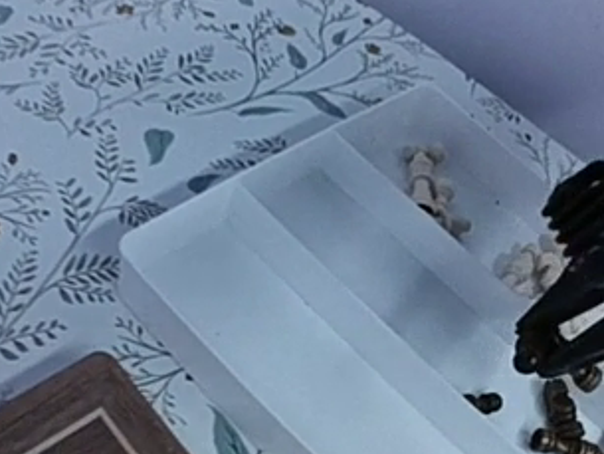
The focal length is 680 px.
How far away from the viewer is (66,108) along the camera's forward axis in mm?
399

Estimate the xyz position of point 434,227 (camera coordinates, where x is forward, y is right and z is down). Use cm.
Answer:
(38.1, 7.6, 0.0)

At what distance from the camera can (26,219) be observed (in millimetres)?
341

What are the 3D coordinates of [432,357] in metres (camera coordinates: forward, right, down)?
(0.356, 0.070, 0.071)

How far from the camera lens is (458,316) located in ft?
1.249

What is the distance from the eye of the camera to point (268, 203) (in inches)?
15.49

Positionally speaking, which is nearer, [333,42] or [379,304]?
[379,304]

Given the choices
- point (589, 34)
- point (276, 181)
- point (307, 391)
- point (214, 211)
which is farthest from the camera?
point (589, 34)

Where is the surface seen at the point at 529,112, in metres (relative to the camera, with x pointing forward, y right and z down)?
(0.593, 0.208, -0.108)

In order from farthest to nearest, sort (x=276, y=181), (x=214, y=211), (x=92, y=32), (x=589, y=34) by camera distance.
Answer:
1. (x=589, y=34)
2. (x=92, y=32)
3. (x=276, y=181)
4. (x=214, y=211)

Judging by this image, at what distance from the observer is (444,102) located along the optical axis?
46.2 centimetres

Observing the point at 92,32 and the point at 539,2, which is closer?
the point at 92,32

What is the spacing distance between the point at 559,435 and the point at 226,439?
0.178m

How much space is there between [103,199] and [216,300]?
0.088 meters

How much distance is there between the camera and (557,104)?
22.55 inches

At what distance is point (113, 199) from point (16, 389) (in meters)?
0.123

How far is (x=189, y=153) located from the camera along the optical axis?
404 millimetres

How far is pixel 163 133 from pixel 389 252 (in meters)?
0.155

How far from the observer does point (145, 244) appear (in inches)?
12.75

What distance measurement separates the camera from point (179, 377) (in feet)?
1.020

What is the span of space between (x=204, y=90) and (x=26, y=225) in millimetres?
161

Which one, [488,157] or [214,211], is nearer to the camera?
[214,211]

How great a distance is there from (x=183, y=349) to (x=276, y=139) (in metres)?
0.177
